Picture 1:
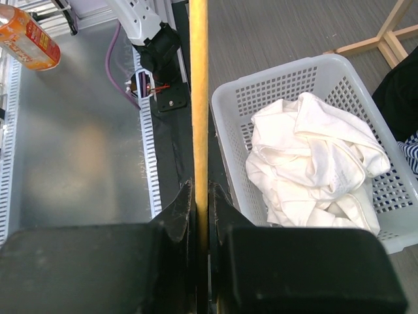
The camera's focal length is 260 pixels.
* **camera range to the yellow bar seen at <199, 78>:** 86mm
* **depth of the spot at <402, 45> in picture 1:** 577mm
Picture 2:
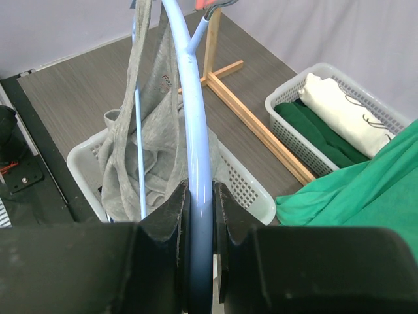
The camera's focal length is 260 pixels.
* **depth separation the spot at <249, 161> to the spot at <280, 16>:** 120mm
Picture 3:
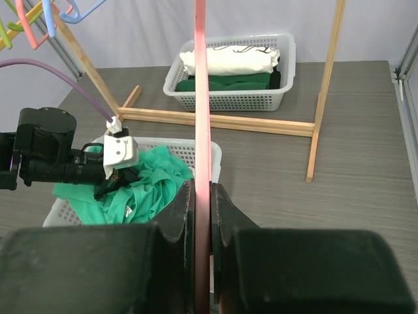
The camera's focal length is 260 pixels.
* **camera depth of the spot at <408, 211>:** 495mm
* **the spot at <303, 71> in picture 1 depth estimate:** 490mm
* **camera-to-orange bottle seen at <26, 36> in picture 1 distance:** 607mm
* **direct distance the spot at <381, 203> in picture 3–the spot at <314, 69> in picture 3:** 449mm
